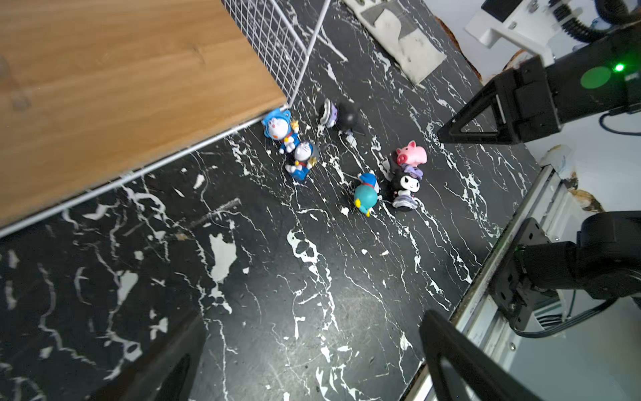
**Question:** Pixel (453, 129) vs pixel (190, 211): how much deeper into the scene is the first? (Unit: mm)
**Answer:** 43 mm

**Question:** Is pixel (373, 164) in excess of 600 mm from the lens?
**Answer:** No

**Question:** Tell me the depth offset from pixel (77, 258) to pixel (195, 123). (Unit: mm)
**Answer:** 53 mm

**Question:** Is pixel (573, 298) less than 300 mm out from the lens?
**Answer:** No

**Question:** Next, the distance between pixel (453, 129) and pixel (65, 91). (Unit: mm)
**Answer:** 383 mm

**Question:** Distance of pixel (65, 91) from the lens? (Unit: mm)
**Answer:** 194 mm

